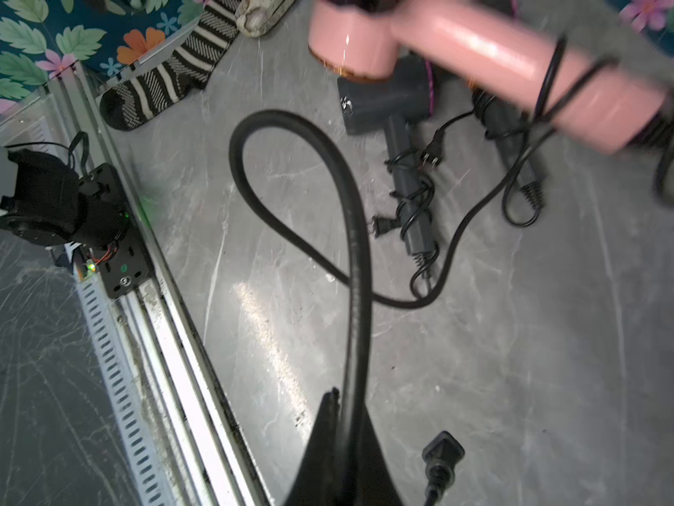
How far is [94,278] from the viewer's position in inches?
16.75

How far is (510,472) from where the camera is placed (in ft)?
1.02

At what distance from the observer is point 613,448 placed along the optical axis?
0.30m

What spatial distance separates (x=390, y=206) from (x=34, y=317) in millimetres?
558

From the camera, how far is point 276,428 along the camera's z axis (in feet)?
1.16

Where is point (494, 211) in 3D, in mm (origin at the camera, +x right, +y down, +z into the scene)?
(199, -50, 360)

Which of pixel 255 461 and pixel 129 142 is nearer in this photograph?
pixel 255 461

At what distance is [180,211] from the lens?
430 mm

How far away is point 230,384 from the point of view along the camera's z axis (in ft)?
1.22

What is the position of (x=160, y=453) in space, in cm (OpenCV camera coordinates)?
(-22.6, 23.8, 36.6)

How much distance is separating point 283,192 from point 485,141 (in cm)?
28.2

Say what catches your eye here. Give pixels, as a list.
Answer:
- cord (354, 244)
- plug (442, 454)

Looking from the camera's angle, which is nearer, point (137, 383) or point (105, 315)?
point (137, 383)

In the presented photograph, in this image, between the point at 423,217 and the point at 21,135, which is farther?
the point at 21,135

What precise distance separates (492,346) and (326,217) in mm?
250

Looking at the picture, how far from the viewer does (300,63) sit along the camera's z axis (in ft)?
1.46

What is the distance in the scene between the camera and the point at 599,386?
0.31 m

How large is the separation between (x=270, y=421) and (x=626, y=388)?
399 mm
